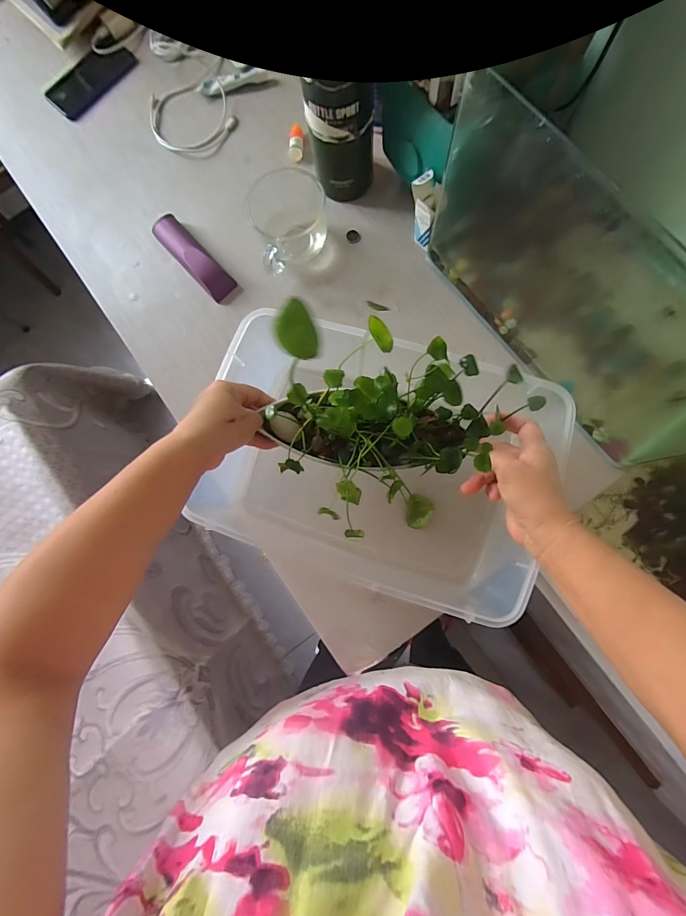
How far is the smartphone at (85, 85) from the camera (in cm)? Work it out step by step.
Edges: (57, 110), (124, 48)
Real size parallel to the image plane: about 16.0 cm
Size in pixels = sqrt((124 - 57)^2 + (110 - 48)^2) = 91 px
Focal length: about 370 px
Depth = focal length * real size / size in pixels = 370 * 16.0 / 91 = 65.1 cm
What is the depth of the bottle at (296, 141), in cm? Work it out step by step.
Edges: (297, 123), (295, 163)
Real size parallel to the image plane: about 6.3 cm
Size in pixels = sqrt((297 - 295)^2 + (163 - 123)^2) = 40 px
Depth = focal length * real size / size in pixels = 370 * 6.3 / 40 = 58.3 cm
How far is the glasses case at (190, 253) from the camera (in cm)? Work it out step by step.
Edges: (157, 219), (230, 296)
Real size parallel to the image plane: about 16.0 cm
Size in pixels = sqrt((230 - 157)^2 + (296 - 219)^2) = 106 px
Depth = focal length * real size / size in pixels = 370 * 16.0 / 106 = 55.8 cm
